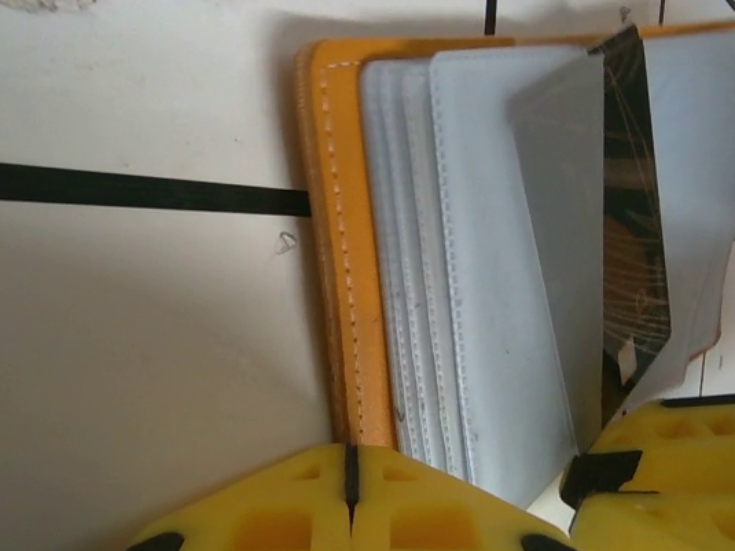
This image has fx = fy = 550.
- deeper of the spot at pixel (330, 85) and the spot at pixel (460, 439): The spot at pixel (460, 439)
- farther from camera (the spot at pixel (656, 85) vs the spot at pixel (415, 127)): The spot at pixel (656, 85)
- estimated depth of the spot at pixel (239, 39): 74 millimeters
